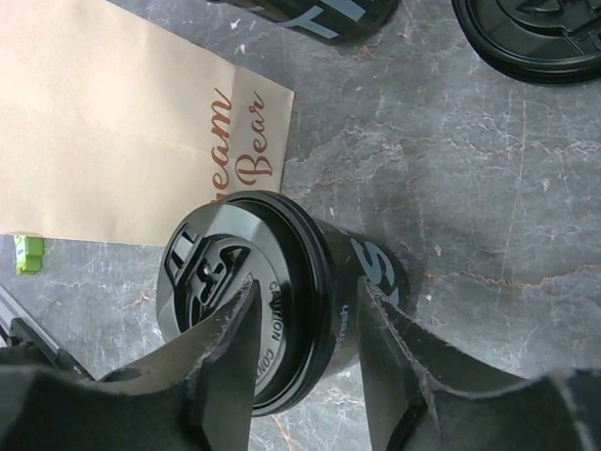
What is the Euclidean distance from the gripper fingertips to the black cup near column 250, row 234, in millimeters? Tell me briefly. Looks like 31mm.
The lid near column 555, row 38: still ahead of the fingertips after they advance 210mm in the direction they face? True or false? false
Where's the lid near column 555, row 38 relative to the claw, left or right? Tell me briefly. Right!
